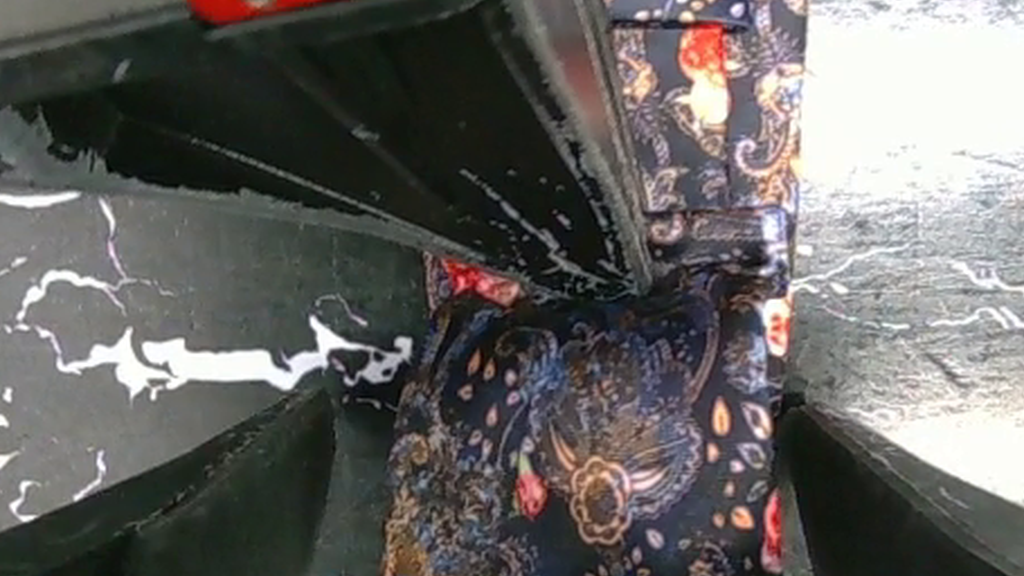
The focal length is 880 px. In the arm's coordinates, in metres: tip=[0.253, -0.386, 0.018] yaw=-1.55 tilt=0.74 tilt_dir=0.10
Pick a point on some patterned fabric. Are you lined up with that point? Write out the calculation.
Patterned fabric: at (586, 500)
Where the gripper would land if it went straight down: (566, 421)
Offset right in the picture ≈ 0.006 m
Offset up in the picture ≈ -0.001 m
Picture right, in the arm's axes = (cos(yaw), sin(yaw)) = (cos(-1.55), sin(-1.55)) = (0.021, -1.000)
Picture up, in the arm's axes = (-sin(yaw), cos(yaw)) = (1.000, 0.021)
Move = offset right × picture right + offset up × picture up = 0.006 × (0.021, -1.000) + (-0.001) × (1.000, 0.021) = (-0.001, -0.006) m
Target = tip + move = (0.253, -0.386) + (-0.001, -0.006) = (0.252, -0.392) m
Length of the move = √((-0.001)² + (-0.006)²) = 0.006 m
Lined up (within 0.02 m)? 0.006 < 0.02, so yes
